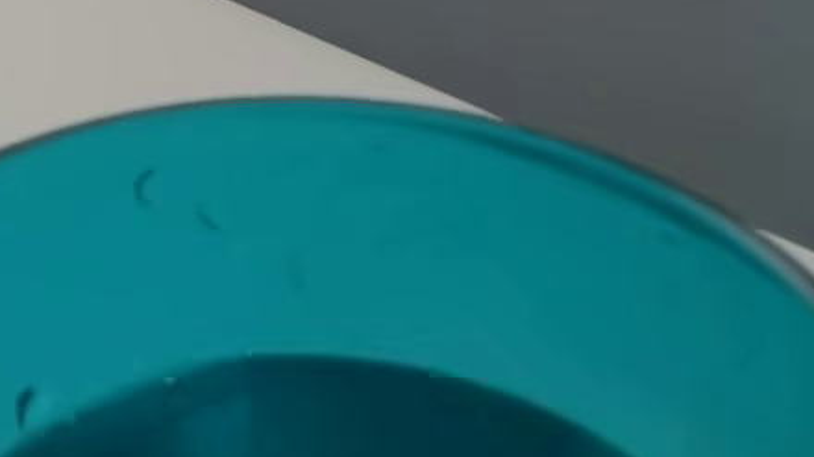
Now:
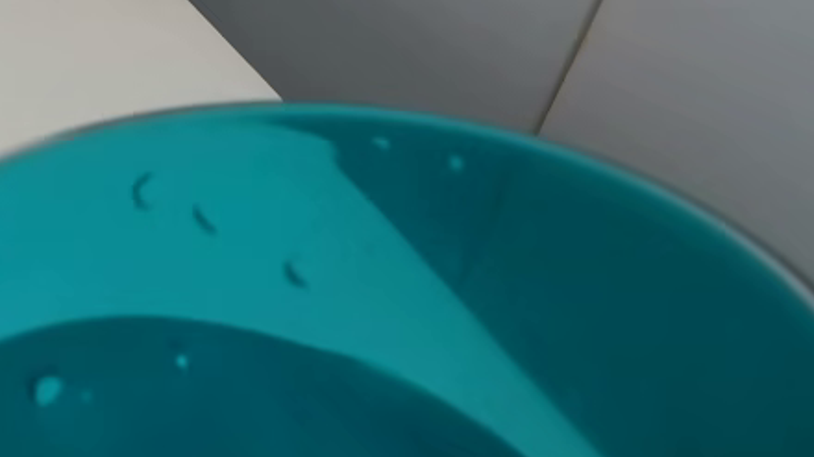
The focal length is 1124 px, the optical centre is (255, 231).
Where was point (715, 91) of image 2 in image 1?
out of view
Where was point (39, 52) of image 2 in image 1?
out of view
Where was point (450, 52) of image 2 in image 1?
out of view
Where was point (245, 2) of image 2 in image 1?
out of view
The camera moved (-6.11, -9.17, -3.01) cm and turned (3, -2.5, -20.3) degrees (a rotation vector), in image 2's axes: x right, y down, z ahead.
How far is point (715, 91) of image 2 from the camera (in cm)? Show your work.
In image 1: out of view, so can't triangulate
Depth ≈ 43.2 cm
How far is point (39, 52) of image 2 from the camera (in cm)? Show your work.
In image 1: out of view, so can't triangulate
Depth ≈ 44.1 cm
